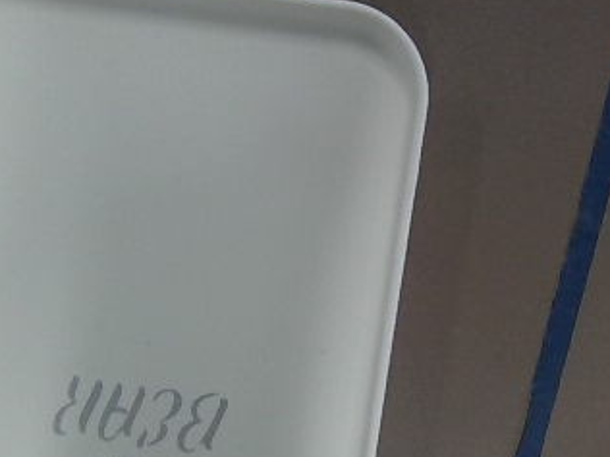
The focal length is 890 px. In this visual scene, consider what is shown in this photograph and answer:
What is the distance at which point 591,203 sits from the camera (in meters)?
0.324

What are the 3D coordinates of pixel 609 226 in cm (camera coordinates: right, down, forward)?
(11.1, -0.1, 32.3)

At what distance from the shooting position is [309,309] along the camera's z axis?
33.3 cm

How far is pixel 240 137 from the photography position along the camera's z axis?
33.5cm

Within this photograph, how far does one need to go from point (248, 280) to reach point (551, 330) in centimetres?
11.4

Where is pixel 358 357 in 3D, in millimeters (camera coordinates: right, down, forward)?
(20, 48, 331)

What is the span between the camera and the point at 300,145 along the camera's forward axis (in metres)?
0.333

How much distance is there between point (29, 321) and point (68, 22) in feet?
0.368

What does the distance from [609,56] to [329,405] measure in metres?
0.164

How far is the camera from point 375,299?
0.330 metres

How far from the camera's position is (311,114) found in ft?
1.090

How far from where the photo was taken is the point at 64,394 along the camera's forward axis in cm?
34.3

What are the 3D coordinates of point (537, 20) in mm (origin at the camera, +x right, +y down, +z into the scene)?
(84, -75, 326)

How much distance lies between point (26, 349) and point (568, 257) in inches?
8.17

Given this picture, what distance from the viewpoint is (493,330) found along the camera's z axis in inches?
12.88

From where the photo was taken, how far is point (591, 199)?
32.4 cm

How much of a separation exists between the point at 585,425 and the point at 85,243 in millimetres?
200
